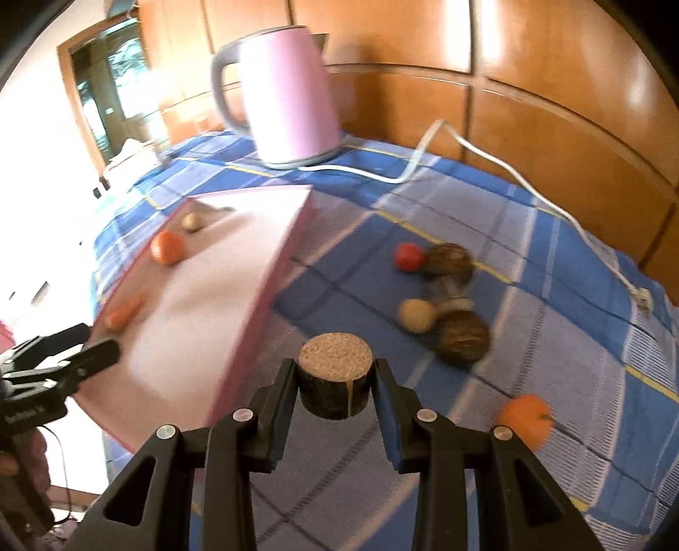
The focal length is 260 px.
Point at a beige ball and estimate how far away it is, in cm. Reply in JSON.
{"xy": [416, 313], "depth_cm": 17.8}
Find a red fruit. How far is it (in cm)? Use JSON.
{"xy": [408, 257], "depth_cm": 21.5}
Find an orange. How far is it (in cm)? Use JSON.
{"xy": [168, 243], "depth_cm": 24.1}
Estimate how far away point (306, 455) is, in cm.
14.0
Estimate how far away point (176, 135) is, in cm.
101.5
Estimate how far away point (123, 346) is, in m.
0.20
